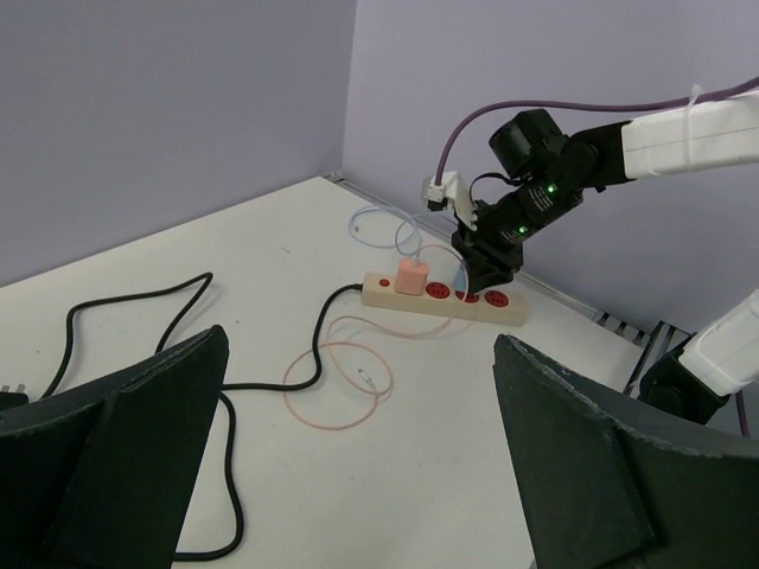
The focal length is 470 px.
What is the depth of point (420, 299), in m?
0.69
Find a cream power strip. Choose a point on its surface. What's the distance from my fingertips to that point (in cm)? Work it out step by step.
Where the fingertips would meet: at (359, 342), depth ≈ 14.9 cm
Cream power strip: at (493, 307), depth ≈ 68.6 cm
Forward = object depth − fingertip depth = 68.6 − 14.9 = 53.7 cm
Right of the fingertips ≈ 17.7 cm
Down from the fingertips ≈ 1.2 cm
Straight-line distance = √(forward² + right² + down²) = √(53.7² + 17.7² + 1.2²) = 56.6 cm
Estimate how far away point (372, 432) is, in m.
0.52
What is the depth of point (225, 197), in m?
0.84
